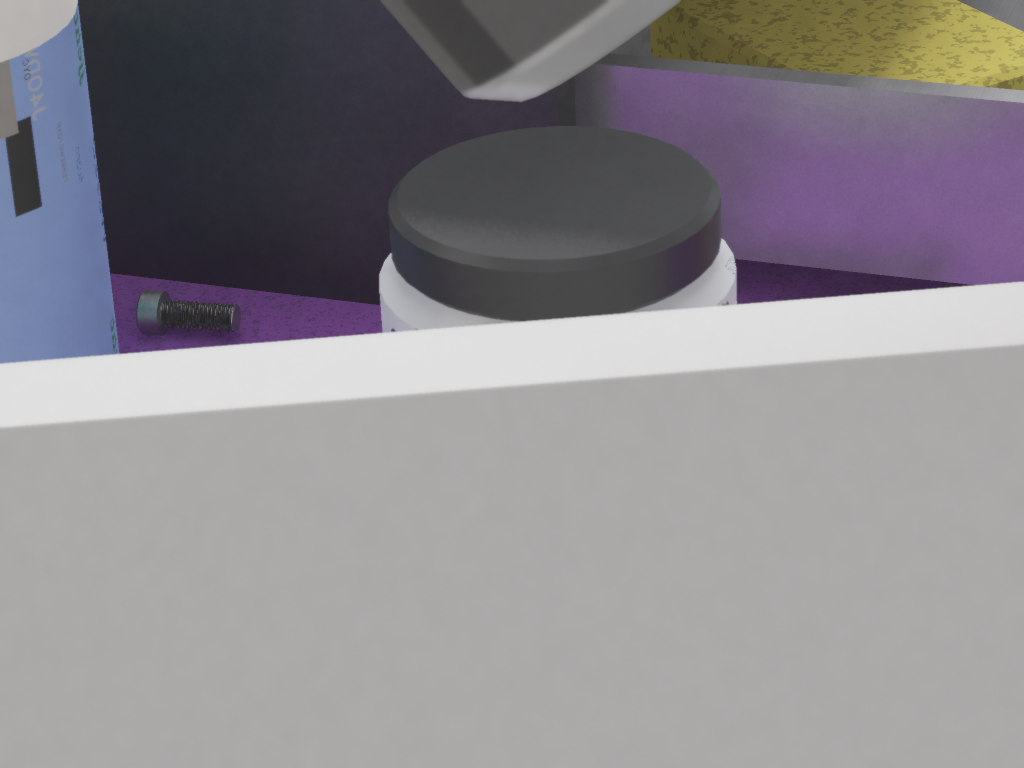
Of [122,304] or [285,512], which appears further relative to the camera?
[122,304]

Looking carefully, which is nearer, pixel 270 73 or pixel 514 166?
pixel 514 166

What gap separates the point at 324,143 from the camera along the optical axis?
881 millimetres

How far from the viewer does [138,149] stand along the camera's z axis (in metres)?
0.903

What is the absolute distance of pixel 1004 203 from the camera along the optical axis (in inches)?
33.38

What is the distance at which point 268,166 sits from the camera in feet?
2.923

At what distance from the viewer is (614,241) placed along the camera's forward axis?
67.8 centimetres

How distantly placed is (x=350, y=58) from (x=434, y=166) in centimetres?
15.7

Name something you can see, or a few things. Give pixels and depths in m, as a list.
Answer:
- bolt (183,314): 0.883 m

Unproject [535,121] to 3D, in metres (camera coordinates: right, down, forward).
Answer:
(0.006, -0.070, 0.856)

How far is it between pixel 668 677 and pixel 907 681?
0.038 meters

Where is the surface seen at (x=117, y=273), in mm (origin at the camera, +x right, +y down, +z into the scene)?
(-114, -32, 925)

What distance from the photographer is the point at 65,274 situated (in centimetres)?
70.9

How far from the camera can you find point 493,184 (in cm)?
70.7

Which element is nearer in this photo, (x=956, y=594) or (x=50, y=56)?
(x=956, y=594)

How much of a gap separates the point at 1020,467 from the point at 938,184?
37.7 cm

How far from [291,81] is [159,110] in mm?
43

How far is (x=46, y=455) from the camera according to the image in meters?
0.467
